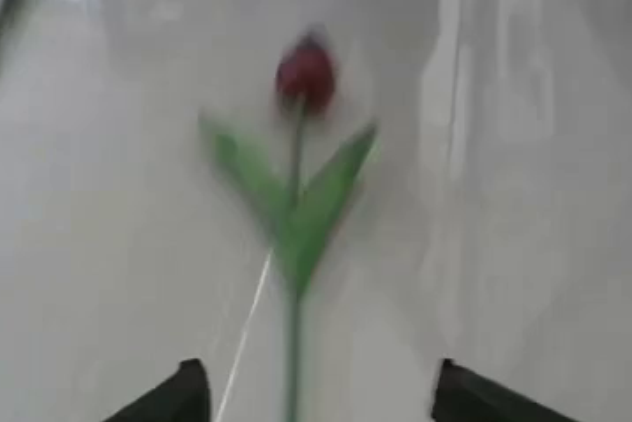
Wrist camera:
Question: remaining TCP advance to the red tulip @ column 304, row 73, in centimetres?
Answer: The red tulip @ column 304, row 73 is 22.0cm ahead.

